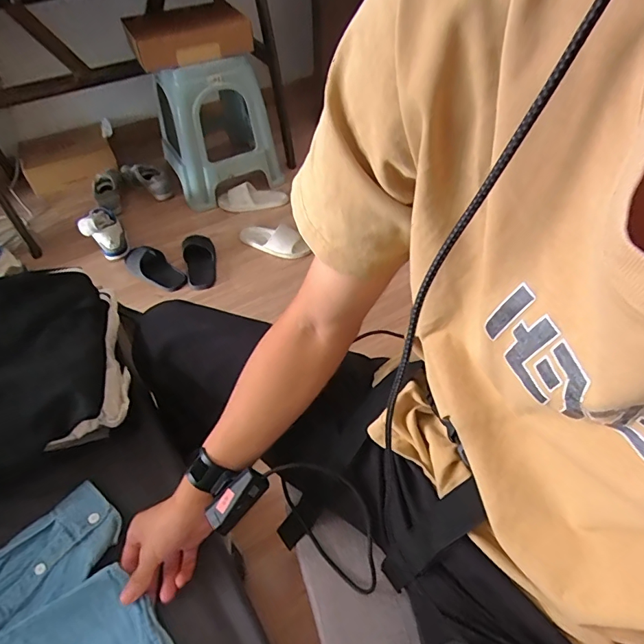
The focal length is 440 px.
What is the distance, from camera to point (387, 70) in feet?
0.80

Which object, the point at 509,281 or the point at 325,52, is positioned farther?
the point at 325,52

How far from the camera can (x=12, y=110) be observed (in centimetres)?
165.8

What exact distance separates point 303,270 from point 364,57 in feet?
3.95

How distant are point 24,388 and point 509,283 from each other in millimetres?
571

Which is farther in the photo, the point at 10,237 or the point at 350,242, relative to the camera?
the point at 10,237

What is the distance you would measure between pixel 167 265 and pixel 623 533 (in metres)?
1.44

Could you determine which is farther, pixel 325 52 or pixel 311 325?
pixel 325 52

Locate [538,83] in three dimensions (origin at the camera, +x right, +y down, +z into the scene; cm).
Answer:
(9.6, -10.5, 19.5)

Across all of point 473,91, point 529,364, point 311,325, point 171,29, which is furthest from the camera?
point 171,29

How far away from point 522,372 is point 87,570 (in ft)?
1.77

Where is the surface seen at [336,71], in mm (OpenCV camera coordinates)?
(9, -159, 280)

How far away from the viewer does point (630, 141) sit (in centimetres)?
17.6

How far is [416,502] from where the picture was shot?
40.9 cm

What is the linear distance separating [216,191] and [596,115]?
1.60 metres

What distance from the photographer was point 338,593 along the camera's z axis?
52.9 cm

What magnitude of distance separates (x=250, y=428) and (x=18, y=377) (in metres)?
0.32

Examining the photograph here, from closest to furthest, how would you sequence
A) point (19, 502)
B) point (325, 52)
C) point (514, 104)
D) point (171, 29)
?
point (514, 104)
point (19, 502)
point (171, 29)
point (325, 52)

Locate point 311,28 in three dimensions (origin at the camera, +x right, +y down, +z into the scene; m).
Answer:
(-0.040, -1.100, 1.652)

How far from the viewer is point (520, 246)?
0.779ft

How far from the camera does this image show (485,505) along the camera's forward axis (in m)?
0.33

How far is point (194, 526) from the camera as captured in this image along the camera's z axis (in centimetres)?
50.6

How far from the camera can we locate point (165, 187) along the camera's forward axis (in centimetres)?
169.6
